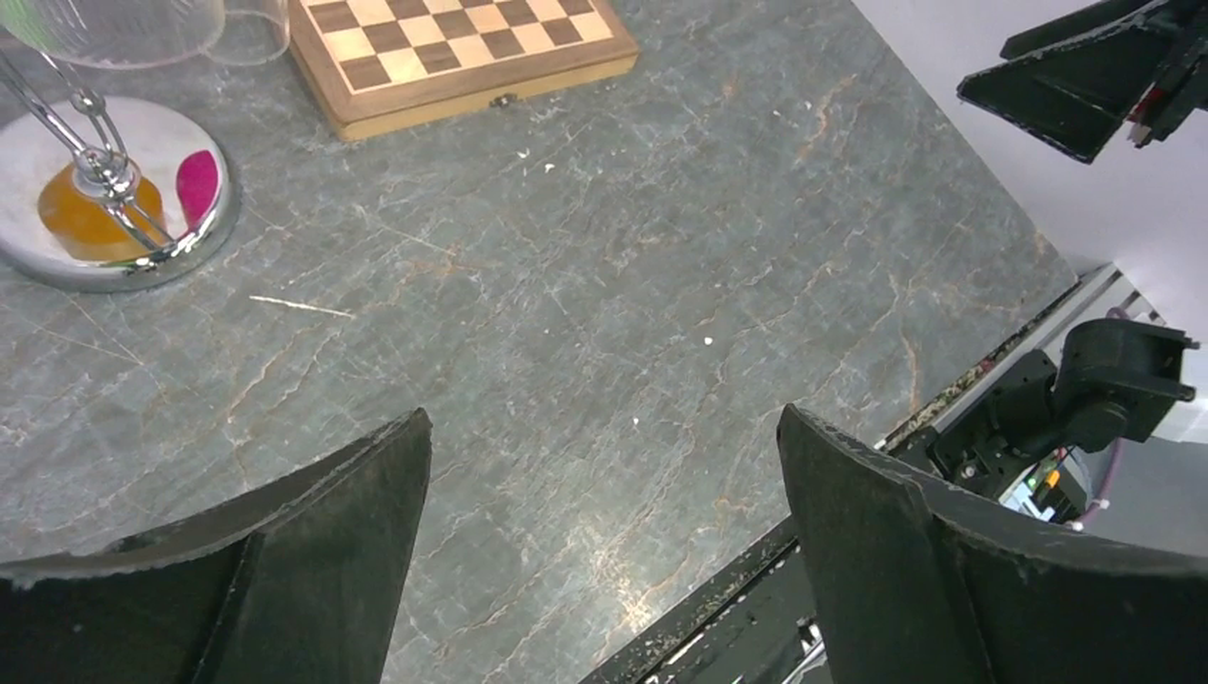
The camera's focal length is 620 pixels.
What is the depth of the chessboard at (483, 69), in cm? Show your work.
Physical span ≈ 29.0 cm
Edge pixels: (301, 69), (630, 69)
Span in pixels = 630 − 301 = 329 px
Depth = focal length × physical span ÷ span in pixels = 620 × 29.0 ÷ 329 = 54.7 cm
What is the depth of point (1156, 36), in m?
0.280
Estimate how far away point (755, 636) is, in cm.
43.5
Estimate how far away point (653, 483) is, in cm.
45.6
